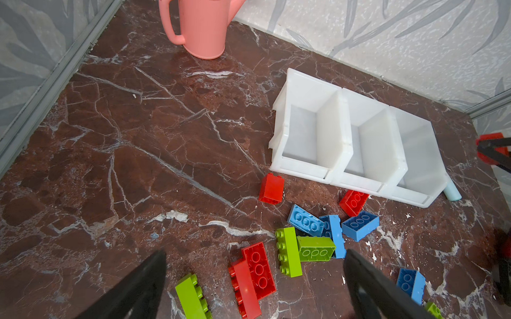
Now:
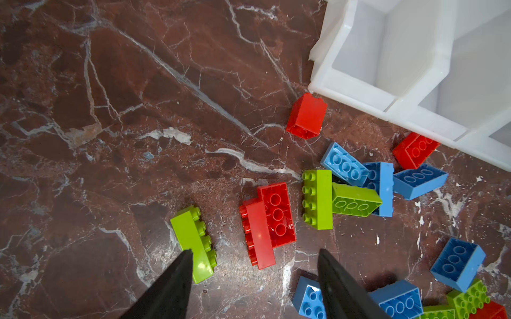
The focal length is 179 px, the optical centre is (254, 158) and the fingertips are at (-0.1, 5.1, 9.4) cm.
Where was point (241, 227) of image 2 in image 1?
[231, 286]
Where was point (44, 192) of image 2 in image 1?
[66, 281]
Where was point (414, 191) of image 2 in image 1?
[358, 234]
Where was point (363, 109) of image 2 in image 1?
[310, 178]
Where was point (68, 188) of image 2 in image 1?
[87, 274]
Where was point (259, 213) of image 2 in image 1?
[244, 270]
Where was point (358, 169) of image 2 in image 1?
[316, 222]
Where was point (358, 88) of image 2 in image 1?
[303, 166]
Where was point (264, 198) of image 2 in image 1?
[247, 258]
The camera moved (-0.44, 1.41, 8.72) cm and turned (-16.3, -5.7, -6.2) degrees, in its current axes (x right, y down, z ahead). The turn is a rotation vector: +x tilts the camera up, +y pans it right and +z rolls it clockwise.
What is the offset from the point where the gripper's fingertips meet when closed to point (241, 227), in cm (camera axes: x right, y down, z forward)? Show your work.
Match in image 1: (231, 286)
Lens distortion: small
Without the rotation = (231, 286) rotated by (16.3, 5.7, 6.2) degrees = (242, 218)
Disparity in y = 218 − 227 = -9 px, too small to triangulate
Estimated depth ≈ 21.7 cm
Right of the camera ≈ -1.5 cm
Down from the camera ≈ 7.8 cm
From the fingertips = (right, down, depth) − fingertips = (-1.5, 7.8, 21.7) − (-0.1, 5.1, 9.4) = (-1.4, 2.7, 12.3) cm
Between the fingers? no
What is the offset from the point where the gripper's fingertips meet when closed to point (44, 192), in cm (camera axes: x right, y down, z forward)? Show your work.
Match in image 1: (66, 281)
Lens distortion: small
Without the rotation = (66, 281) rotated by (16.3, 5.7, 6.2) degrees = (111, 195)
Disparity in x = 111 − 44 = 67 px
Pixels from centre = 111 − 254 = -143 px
Depth = (focal length × move right − pixels from centre × move ahead) ÷ disparity = (179 × (-0.44) − (-143) × 8.72) ÷ 67 = (-78.76 − (-1246.96)) ÷ 67 = 1168.2 ÷ 67 = 17.4 cm
Right of the camera ≈ -20.5 cm
Down from the camera ≈ 3.1 cm
From the fingertips = (right, down, depth) − fingertips = (-20.5, 3.1, 17.4) − (-0.1, 5.1, 9.4) = (-20.4, -2.0, 8.0) cm
Between the fingers? no
